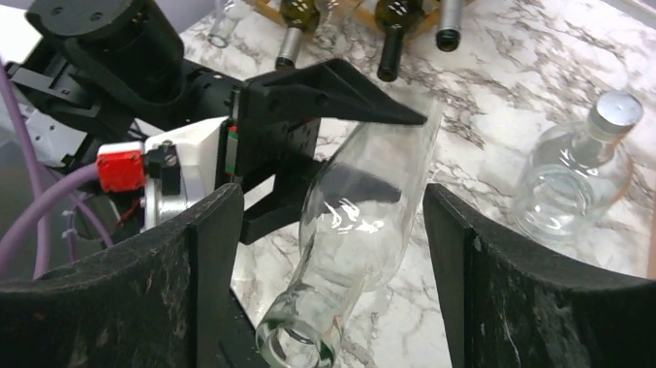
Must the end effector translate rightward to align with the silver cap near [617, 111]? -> Yes
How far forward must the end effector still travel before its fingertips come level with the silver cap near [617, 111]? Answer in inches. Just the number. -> 5.4
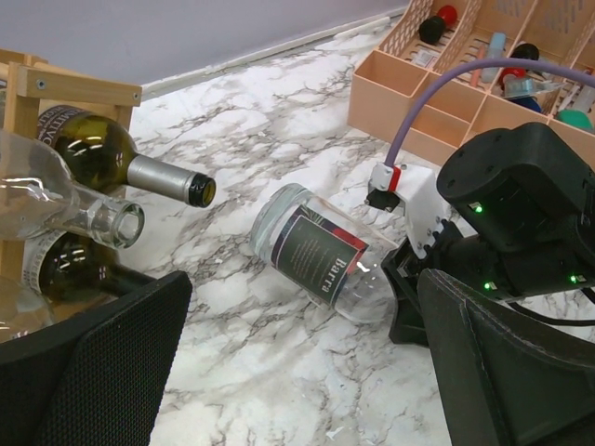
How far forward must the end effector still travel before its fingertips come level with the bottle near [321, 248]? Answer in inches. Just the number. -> 6.0
